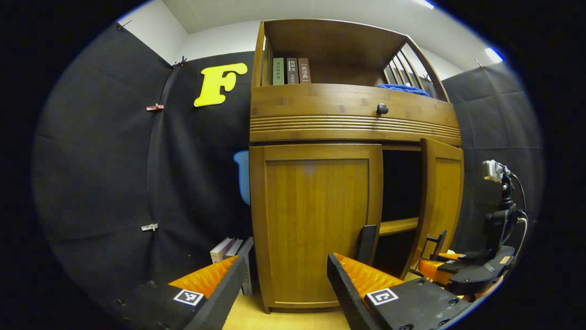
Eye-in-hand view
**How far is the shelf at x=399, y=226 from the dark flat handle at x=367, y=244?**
It's about 13.0 centimetres.

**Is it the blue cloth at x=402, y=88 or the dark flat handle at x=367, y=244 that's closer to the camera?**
the dark flat handle

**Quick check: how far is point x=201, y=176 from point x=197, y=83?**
I get 62.6 centimetres.

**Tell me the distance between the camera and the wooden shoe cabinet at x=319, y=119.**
It's roughly 35.0 centimetres from the lens.

